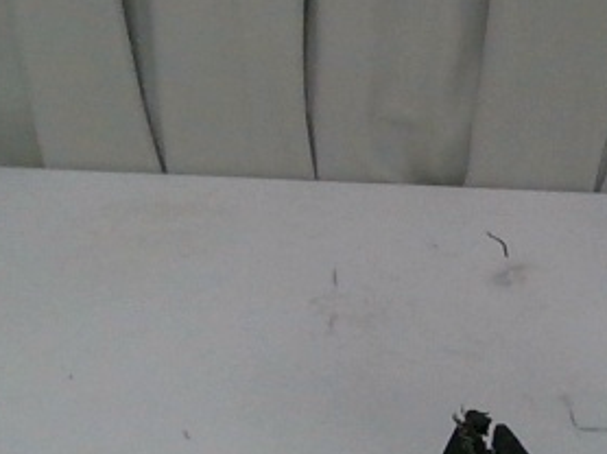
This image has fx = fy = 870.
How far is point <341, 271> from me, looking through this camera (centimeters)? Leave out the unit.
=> 59.8
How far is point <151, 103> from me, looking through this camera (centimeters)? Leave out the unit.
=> 68.7
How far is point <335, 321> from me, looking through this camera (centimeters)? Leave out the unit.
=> 55.0
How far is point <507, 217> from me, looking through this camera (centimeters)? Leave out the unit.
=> 65.7
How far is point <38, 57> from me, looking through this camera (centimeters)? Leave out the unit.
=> 65.4
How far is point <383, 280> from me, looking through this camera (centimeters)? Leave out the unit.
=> 58.7
